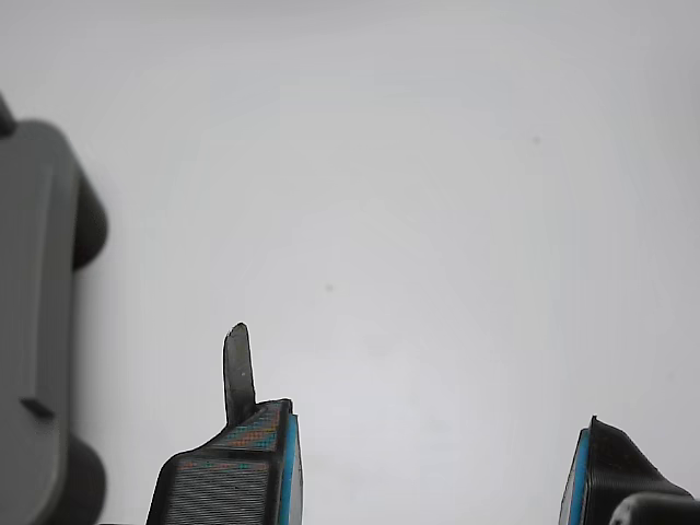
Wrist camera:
(1) Pixel 473,502 and pixel 610,184: which one is nearer to the camera?
Options: pixel 610,184 | pixel 473,502
Solution: pixel 473,502
(2) From the camera's viewpoint, is pixel 399,283 closer in than pixel 85,55?
Options: Yes | No
Solution: Yes
(3) If you measured from the camera, would pixel 37,364 or pixel 107,136 be closer?
Options: pixel 107,136 | pixel 37,364
Solution: pixel 37,364
